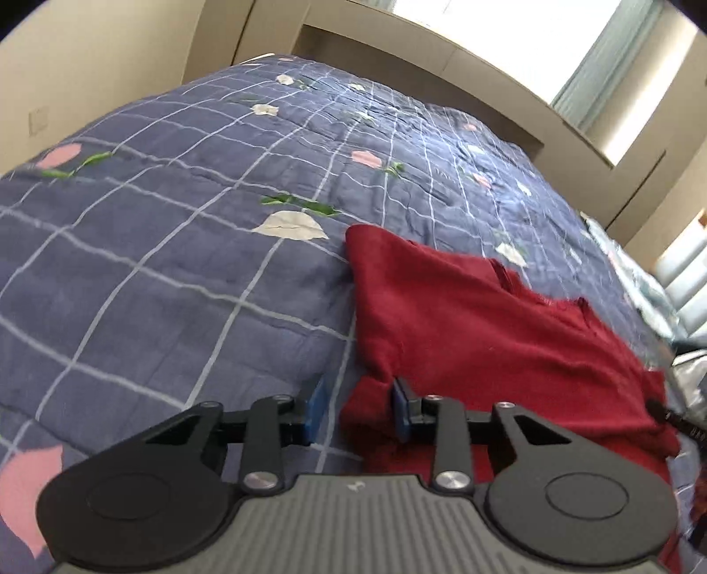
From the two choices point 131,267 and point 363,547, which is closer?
point 363,547

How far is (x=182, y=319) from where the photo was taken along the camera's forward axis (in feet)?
0.499

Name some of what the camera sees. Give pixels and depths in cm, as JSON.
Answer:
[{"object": "quilt", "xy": [177, 265], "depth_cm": 17.0}]

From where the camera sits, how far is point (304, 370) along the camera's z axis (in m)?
0.164

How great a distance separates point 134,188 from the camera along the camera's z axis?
0.621ft

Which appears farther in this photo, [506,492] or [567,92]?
[567,92]

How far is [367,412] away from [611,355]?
29.5cm

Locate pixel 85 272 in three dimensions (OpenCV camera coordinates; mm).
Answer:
(-152, -19, 136)

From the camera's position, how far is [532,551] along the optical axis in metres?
0.037

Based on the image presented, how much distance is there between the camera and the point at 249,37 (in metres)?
1.097

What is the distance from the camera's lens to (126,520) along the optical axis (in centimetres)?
3.9

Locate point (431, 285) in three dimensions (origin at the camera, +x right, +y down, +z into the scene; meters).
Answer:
(0.051, -0.015, 0.224)

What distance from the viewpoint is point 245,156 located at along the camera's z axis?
0.277 m

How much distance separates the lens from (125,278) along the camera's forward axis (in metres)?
0.148

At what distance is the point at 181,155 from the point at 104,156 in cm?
7.5

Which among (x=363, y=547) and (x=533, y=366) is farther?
(x=533, y=366)

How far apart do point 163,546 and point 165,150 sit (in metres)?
0.304

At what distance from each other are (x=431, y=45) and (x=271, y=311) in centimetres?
156.0
